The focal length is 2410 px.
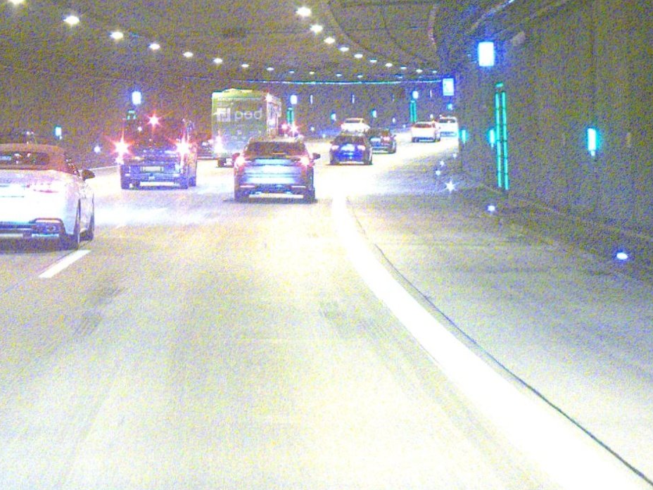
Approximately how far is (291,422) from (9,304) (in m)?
8.66

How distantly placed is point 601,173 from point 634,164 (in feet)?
12.8

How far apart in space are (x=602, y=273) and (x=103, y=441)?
15.3 metres

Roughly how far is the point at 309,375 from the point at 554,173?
1255 inches

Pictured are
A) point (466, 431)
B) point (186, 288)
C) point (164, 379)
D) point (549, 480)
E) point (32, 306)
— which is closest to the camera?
point (549, 480)

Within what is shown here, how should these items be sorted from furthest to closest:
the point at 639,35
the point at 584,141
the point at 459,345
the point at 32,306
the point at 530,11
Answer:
the point at 530,11, the point at 584,141, the point at 639,35, the point at 32,306, the point at 459,345

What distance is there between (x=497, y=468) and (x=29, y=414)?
2.93 meters

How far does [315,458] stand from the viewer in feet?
37.2

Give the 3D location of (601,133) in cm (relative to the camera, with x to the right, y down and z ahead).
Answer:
(436, -176, 3847)

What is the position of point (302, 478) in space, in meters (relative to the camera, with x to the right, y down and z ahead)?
(-0.11, 1.02, 10.73)

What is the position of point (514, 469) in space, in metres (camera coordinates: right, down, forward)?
(0.85, 1.01, 11.06)

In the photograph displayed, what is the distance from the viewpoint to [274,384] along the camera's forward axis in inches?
579

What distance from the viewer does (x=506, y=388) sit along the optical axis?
14.7 metres

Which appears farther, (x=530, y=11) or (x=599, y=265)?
(x=530, y=11)

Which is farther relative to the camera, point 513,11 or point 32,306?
point 513,11

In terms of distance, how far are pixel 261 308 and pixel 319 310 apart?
0.62 m

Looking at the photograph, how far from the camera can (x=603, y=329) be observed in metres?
19.2

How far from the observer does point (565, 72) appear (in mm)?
44273

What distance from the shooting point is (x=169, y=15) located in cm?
7443

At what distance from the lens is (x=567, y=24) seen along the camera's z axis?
143ft

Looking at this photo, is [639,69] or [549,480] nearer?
[549,480]

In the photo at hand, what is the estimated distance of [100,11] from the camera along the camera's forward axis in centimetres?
6739

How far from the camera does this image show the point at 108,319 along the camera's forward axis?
19.5 metres
